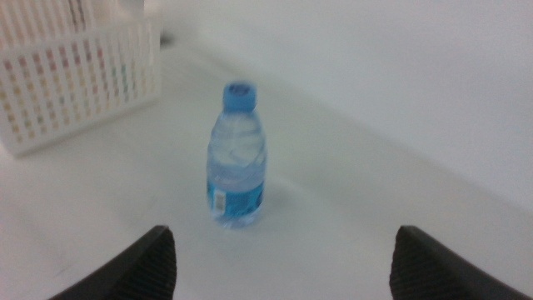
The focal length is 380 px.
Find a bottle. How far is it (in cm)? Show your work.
Position in the image: (237, 158)
Opposite edges: (206, 154), (266, 154)
Span in the image = 266 - 206 = 60 px
True span ≈ 6.2 cm
Distance from the camera = focal length * true span / span in the image = 380 * 6.2 / 60 = 39.3 cm
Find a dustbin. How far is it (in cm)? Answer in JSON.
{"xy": [75, 75], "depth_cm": 49.4}
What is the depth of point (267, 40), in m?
0.688
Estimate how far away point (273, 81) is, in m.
0.723
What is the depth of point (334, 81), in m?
0.627
